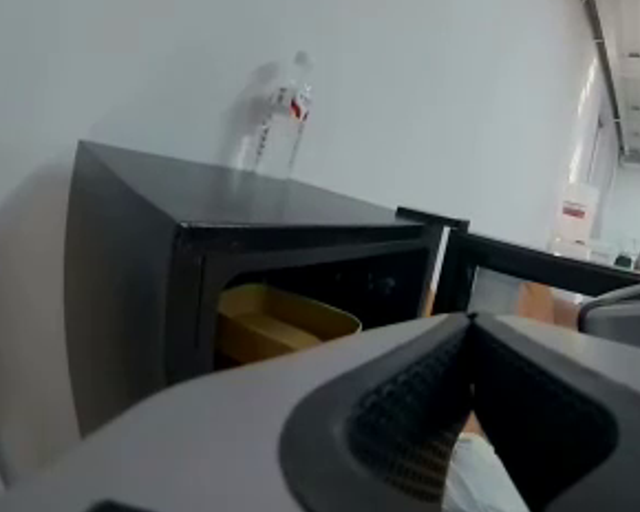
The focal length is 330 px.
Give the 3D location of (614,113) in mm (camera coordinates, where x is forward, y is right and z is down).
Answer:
(2728, 3556, -1626)

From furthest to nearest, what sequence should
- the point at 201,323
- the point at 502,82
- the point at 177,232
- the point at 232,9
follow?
1. the point at 502,82
2. the point at 232,9
3. the point at 201,323
4. the point at 177,232

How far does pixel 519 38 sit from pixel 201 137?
132.2 centimetres

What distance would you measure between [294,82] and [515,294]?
0.502 m

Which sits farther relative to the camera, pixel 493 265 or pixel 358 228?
pixel 493 265

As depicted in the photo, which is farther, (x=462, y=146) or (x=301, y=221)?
(x=462, y=146)

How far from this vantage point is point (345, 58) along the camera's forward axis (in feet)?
2.115

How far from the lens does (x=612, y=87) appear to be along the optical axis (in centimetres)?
242.5

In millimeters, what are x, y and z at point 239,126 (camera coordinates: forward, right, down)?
(591, -152, -217)

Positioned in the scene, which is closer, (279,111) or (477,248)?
(477,248)

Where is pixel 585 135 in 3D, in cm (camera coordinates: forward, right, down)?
(222.1, 237.5, -101.2)

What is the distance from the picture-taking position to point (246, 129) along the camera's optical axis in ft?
1.971

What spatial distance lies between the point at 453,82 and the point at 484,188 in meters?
0.525

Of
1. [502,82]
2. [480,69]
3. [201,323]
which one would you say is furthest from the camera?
[502,82]

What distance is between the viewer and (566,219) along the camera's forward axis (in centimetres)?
202.6

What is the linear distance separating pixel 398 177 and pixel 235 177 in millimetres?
533

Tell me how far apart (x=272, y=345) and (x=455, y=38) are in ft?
3.154

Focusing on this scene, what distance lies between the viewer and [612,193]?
3365 mm

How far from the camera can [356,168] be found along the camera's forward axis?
0.787 m

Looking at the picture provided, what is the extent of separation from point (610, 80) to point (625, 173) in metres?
1.580

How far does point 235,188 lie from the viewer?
379 millimetres

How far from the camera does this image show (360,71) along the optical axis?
679 millimetres

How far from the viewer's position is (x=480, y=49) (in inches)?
35.27
